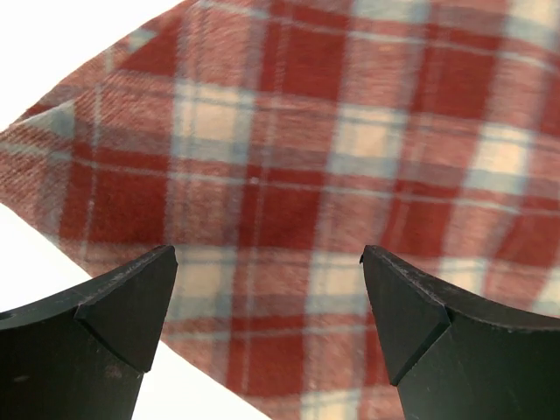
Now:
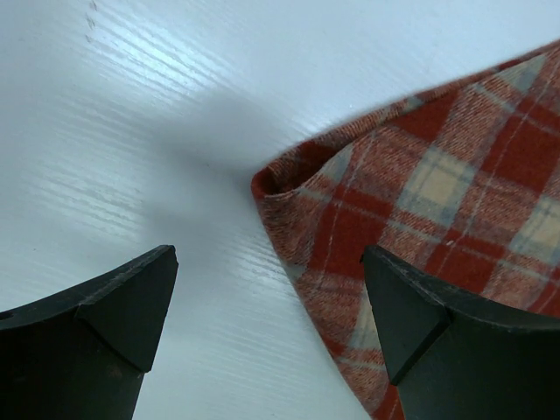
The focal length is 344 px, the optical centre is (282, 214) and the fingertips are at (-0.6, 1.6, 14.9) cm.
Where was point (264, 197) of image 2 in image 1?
out of view
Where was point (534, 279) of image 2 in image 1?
[372, 199]
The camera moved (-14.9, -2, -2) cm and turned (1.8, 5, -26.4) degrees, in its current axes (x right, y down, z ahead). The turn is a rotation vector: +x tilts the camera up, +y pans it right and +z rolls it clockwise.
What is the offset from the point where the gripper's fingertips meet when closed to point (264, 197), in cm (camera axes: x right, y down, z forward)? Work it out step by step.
Same point in image 1: out of view, so can't triangulate
Estimated depth ≈ 16.0 cm
Right of the camera = (x - centre x) · depth / focal length = (264 - 282) · 16.0 / 344 = -0.8 cm
Down from the camera = (y - centre y) · depth / focal length = (197 - 214) · 16.0 / 344 = -0.8 cm
Offset = (right, down, depth) - fingertips = (-0.8, -0.8, 16.0) - (-0.6, 1.6, 14.9) = (-0.2, -2.4, 1.1) cm
Between the fingers? no
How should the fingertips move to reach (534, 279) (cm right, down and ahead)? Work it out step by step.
Same point in image 1: (372, 199)
Lens distortion: small
With the camera's turn undone = (372, 199) rotated by (-1.8, -5, 26.4) degrees = (337, 244)
Shift in x = 337 - 534 = -197 px
Pixels from centre = 337 - 282 = 55 px
Depth = (focal length · move right - pixels from centre · move ahead) / shift = (344 · (-14.9) - 55 · (-2)) / (-197) = (-5125.6 - (-110)) / (-197) = -5015.6 / (-197) = 25.5 cm
Right of the camera ≈ 19.0 cm
Down from the camera ≈ 4.9 cm
Offset = (right, down, depth) - fingertips = (19.0, 4.9, 25.5) - (-0.6, 1.6, 14.9) = (19.6, 3.3, 10.6) cm
Between the fingers? no
